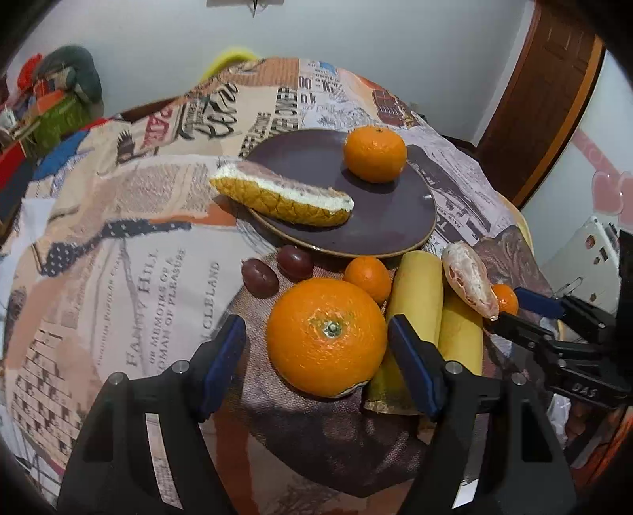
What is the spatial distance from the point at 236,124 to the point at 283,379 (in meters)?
0.360

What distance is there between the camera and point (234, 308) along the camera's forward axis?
14.0 cm

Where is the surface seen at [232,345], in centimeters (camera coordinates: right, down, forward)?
(-3.5, 3.7, 9.3)

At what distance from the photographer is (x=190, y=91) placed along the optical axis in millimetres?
456

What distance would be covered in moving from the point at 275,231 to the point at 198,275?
0.062 meters

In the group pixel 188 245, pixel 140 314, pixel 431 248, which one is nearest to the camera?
pixel 140 314

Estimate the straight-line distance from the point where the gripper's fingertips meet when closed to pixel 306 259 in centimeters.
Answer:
4.6

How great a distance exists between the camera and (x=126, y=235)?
5.81 inches

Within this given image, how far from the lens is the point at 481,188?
323 millimetres

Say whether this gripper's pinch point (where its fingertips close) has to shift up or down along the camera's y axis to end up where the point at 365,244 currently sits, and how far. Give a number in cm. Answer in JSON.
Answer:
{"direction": "up", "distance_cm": 4.4}

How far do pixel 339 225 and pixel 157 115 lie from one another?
0.339 m

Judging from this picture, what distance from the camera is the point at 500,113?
141.2cm

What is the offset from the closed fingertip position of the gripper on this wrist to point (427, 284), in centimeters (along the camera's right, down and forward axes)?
(7.0, -1.7, 1.2)

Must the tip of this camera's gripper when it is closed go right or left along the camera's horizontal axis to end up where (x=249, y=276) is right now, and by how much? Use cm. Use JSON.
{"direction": "left", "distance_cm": 4.2}

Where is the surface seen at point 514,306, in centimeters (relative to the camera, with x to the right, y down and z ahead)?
(15.6, 4.0, 14.3)

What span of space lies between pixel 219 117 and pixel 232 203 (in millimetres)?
259

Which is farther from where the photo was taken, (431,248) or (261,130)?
(261,130)

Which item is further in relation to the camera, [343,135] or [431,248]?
[343,135]

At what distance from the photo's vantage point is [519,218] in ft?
1.087

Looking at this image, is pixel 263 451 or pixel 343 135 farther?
pixel 343 135

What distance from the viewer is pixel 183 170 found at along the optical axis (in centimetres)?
20.4

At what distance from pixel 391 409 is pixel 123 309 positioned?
16.8 centimetres

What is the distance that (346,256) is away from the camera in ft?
0.541

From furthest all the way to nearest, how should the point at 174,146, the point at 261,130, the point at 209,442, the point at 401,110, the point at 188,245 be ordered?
the point at 401,110 → the point at 261,130 → the point at 174,146 → the point at 188,245 → the point at 209,442

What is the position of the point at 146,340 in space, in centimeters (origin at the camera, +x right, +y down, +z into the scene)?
(-10.3, 5.1, 11.3)

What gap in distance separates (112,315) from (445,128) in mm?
2366

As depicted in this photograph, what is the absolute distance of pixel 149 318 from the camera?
0.121 metres
